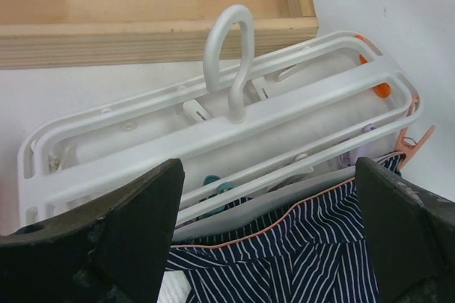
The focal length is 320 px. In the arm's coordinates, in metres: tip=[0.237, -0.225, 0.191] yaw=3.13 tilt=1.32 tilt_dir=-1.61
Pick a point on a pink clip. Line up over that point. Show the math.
Pink clip: at (405, 147)
Going straight down, the gripper lands at: (248, 215)
Gap right in the image ≈ 0.156 m
Gap up in the image ≈ 0.070 m
Image right, in the arm's axes = (cos(yaw), sin(yaw)) = (cos(3.13), sin(3.13)) = (-1.000, 0.012)
Image up, in the arm's axes = (-sin(yaw), cos(yaw)) = (-0.012, -1.000)
Move = gap right × image right + gap up × image up = 0.156 × (-1.000, 0.012) + 0.070 × (-0.012, -1.000) = (-0.157, -0.068) m
Goal = tip + move = (0.237, -0.225) + (-0.157, -0.068) = (0.080, -0.293) m
Length of the move = √((-0.157)² + (-0.068)²) = 0.171 m
Lined up to begin with (within 0.02 m)? 0.171 ≥ 0.02, so no
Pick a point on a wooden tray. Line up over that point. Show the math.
Wooden tray: at (59, 4)
Going straight down, the gripper lands at: (248, 215)
Gap right in the image ≈ -0.222 m
Gap up in the image ≈ 0.234 m
Image right, in the arm's axes = (cos(yaw), sin(yaw)) = (cos(3.13), sin(3.13)) = (-1.000, 0.012)
Image up, in the arm's axes = (-sin(yaw), cos(yaw)) = (-0.012, -1.000)
Move = gap right × image right + gap up × image up = -0.222 × (-1.000, 0.012) + 0.234 × (-0.012, -1.000) = (0.219, -0.237) m
Goal = tip + move = (0.237, -0.225) + (0.219, -0.237) = (0.456, -0.462) m
Length of the move = √(0.219² + (-0.237)²) = 0.323 m
Lined up to begin with (within 0.02 m)? 0.323 ≥ 0.02, so no
